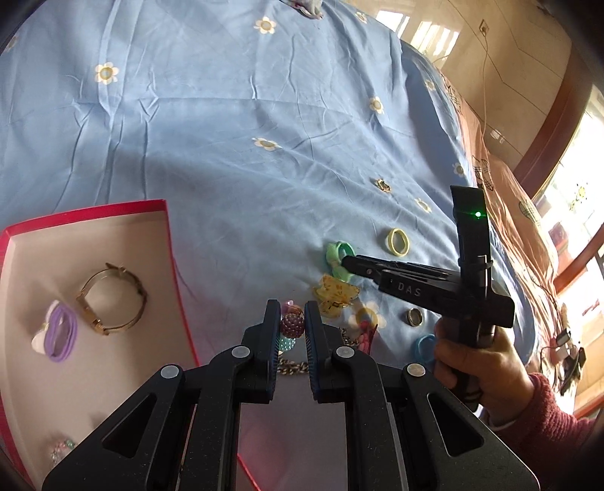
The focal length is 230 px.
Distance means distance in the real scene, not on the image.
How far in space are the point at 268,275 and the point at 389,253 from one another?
172 millimetres

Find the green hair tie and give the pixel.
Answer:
(339,254)

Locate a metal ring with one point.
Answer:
(414, 316)

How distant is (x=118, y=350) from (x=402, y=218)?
402mm

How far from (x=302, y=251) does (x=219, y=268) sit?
0.092 metres

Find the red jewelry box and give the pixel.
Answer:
(165,242)

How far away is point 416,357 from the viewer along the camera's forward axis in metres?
0.202

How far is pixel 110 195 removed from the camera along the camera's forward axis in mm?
225

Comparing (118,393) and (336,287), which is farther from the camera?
(336,287)

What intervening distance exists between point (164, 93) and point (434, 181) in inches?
26.80

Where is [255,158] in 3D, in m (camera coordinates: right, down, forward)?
(-0.053, -0.134, 0.326)

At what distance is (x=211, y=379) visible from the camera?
63 mm

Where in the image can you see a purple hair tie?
(60,336)

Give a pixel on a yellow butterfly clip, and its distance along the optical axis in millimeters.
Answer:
(334,294), 211 millimeters

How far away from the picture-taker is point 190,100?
0.322 m

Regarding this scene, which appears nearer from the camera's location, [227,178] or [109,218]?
[109,218]

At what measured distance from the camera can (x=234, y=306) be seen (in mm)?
194

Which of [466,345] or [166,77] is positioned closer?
[466,345]

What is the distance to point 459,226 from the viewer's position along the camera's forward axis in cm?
14.5

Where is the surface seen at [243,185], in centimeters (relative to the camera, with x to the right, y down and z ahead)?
(-5.8, -7.8, 27.6)

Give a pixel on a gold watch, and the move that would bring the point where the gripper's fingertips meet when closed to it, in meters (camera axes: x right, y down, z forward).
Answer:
(109,300), offset (-0.153, 0.009, 0.018)

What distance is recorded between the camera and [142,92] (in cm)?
26.7

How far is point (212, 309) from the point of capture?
0.185 metres
